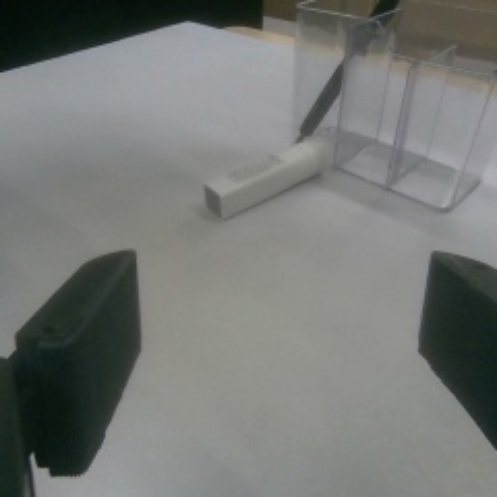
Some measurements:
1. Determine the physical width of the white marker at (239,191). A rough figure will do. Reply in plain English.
The real width of the white marker at (239,191) is roughly 0.02 m.
